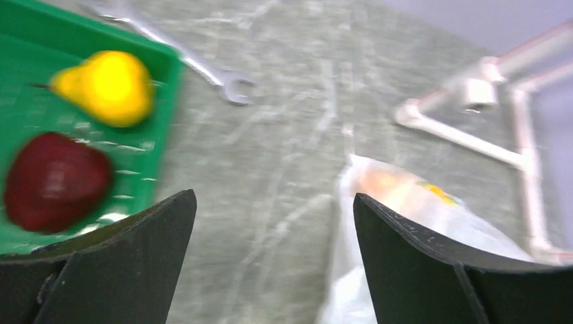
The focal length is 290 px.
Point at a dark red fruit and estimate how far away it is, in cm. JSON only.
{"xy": [58, 181], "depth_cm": 24.0}
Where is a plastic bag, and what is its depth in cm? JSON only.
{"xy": [373, 178], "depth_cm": 41.0}
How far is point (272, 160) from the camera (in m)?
0.397
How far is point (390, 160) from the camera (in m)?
0.489
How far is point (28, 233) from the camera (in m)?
0.269
